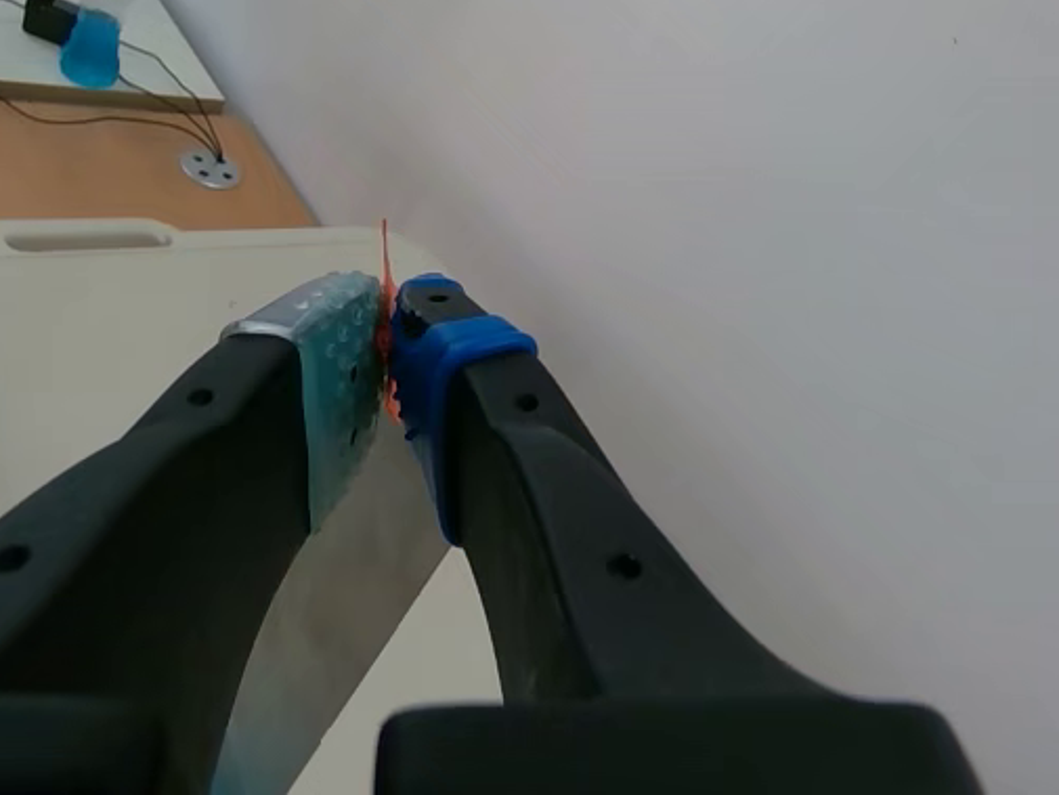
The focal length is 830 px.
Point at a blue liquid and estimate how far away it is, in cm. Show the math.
Location: (89, 59)
Edges: (89, 11), (89, 87)
Apparent size = 87 − 11 = 76 px
True size ≈ 8.9 cm
Distance from the camera = focal length × true size / apparent size = 830 × 8.9 / 76 = 97.2 cm
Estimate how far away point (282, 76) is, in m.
1.071
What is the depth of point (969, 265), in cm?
53.2
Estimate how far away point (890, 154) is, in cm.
56.0
